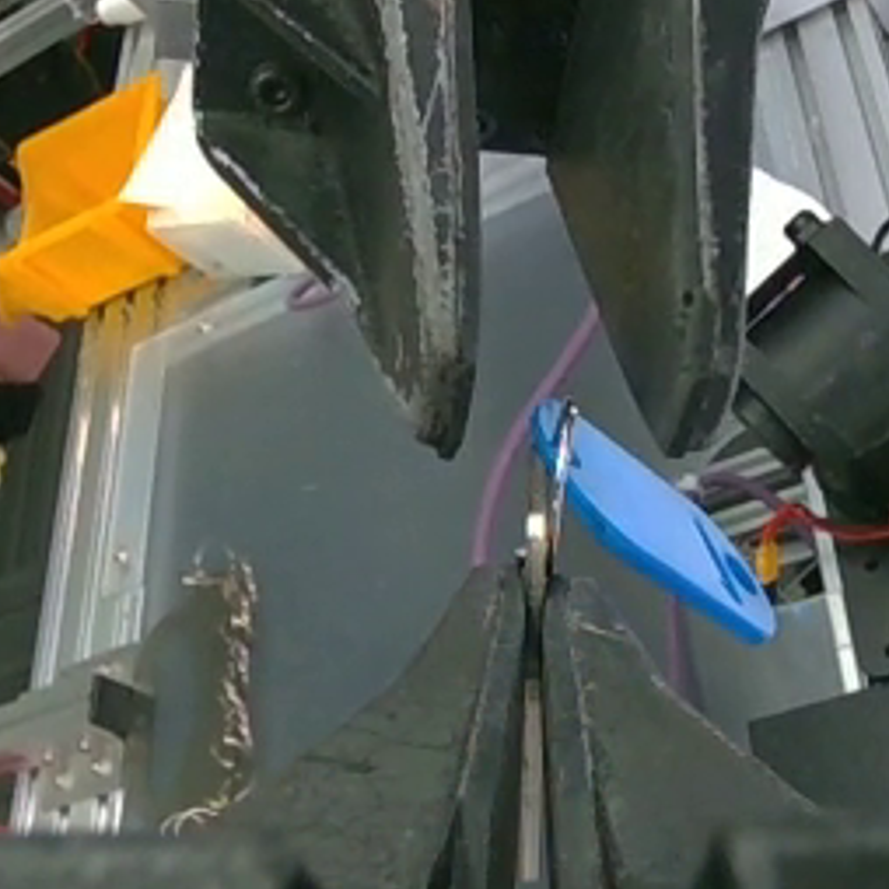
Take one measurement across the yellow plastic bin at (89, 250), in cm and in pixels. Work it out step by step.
Actual size ~ 13.9 cm
Edge pixels: (68, 120), (91, 307)
Size in pixels = sqrt((91 - 68)**2 + (307 - 120)**2) = 188 px
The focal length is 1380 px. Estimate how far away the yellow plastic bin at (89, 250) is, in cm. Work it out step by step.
Distance from the camera = focal length * actual size / size in pixels = 1380 * 13.9 / 188 = 102.0 cm
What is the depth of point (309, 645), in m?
0.739
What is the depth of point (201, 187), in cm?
88.6
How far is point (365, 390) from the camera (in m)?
0.813
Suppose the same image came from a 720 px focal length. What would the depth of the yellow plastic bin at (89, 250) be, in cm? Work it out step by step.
Distance from the camera = focal length * actual size / size in pixels = 720 * 13.9 / 188 = 53.2 cm
